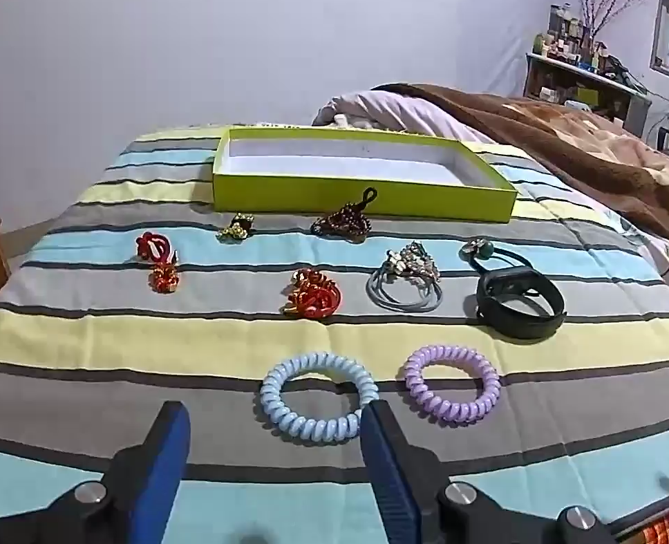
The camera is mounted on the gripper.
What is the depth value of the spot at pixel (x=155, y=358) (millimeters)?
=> About 203 mm.
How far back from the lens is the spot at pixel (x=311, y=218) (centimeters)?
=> 34.6 cm from the camera.
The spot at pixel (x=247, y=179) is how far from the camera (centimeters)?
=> 33.0 cm or so.
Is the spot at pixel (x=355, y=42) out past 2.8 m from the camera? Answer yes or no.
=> No
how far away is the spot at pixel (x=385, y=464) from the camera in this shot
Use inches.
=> The camera is 3.7 in from the spot at pixel (x=385, y=464).
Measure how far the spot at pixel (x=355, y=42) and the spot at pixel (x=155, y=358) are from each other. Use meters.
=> I get 1.625 m.
